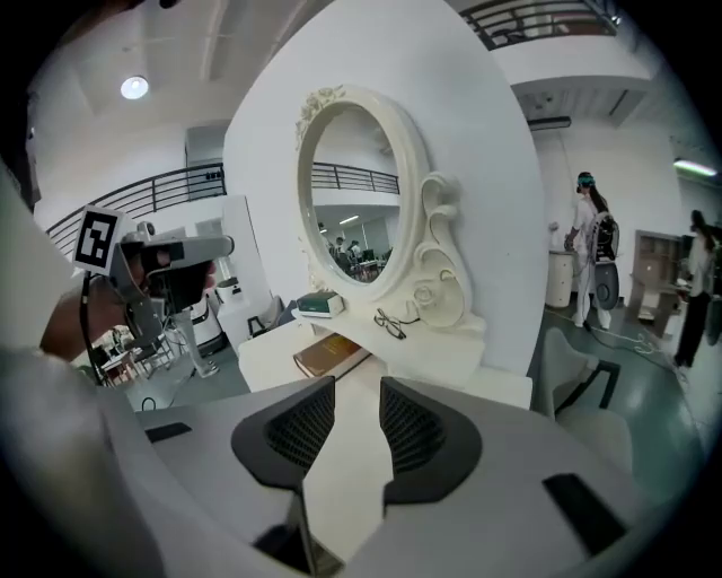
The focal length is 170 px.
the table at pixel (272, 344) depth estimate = 688 millimetres
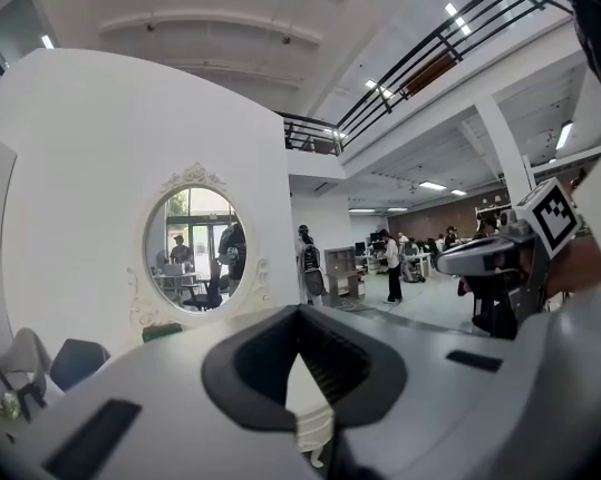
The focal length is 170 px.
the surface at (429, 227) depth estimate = 5136 millimetres
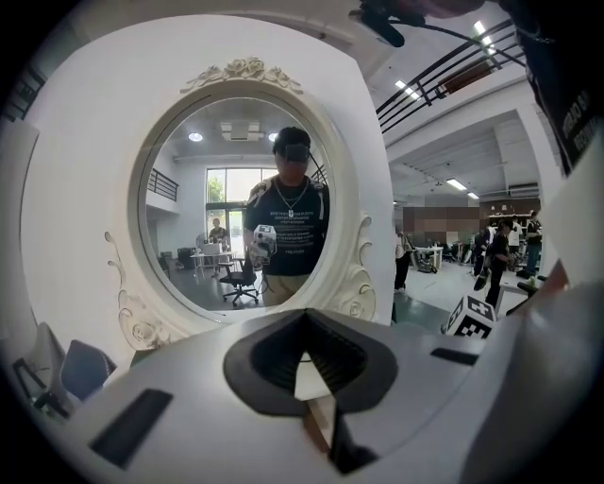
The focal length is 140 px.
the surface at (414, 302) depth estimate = 1991 millimetres
